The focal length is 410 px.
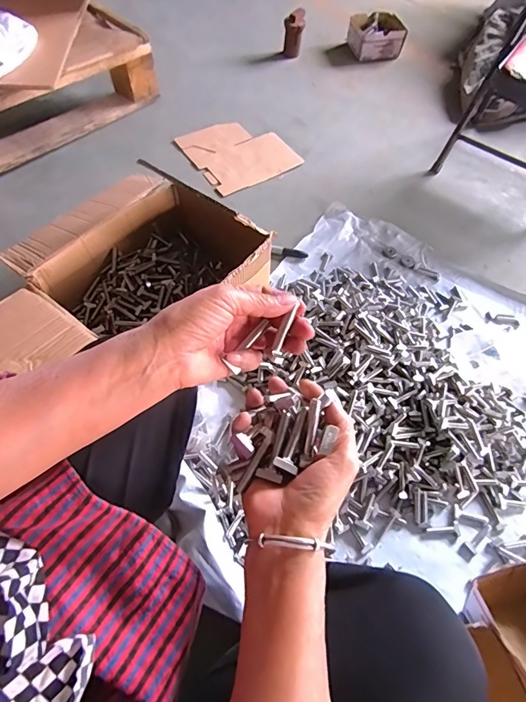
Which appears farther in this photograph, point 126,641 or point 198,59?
point 198,59

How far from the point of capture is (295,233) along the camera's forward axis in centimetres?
95.7

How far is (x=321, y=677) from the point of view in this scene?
0.26m

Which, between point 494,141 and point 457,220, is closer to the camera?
point 457,220

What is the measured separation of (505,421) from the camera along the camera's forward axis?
2.396 feet

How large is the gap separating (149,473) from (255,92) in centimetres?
133.1

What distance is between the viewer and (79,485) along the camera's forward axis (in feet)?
0.93

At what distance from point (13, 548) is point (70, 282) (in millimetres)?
554

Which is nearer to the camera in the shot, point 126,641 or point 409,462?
point 126,641

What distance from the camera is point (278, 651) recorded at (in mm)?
260

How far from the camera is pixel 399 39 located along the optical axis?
132.5 cm

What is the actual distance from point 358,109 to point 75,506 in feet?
4.28

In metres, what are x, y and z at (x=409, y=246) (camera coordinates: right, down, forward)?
(0.341, -0.245, 0.947)

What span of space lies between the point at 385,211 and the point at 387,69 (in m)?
0.73

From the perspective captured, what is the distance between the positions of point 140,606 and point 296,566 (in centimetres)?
11.1

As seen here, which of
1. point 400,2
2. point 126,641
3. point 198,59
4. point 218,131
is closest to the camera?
point 126,641

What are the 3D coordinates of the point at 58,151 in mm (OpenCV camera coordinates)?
(-539, -526, 1055)

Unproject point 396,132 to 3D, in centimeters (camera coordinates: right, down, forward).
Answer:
(39.4, -64.5, 117.5)

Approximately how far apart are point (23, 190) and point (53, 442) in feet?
3.21

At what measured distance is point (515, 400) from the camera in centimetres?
77.6

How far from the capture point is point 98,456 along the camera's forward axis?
0.31 metres

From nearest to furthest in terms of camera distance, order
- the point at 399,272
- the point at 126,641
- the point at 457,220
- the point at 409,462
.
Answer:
the point at 126,641
the point at 409,462
the point at 399,272
the point at 457,220

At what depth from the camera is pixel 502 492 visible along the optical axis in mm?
684
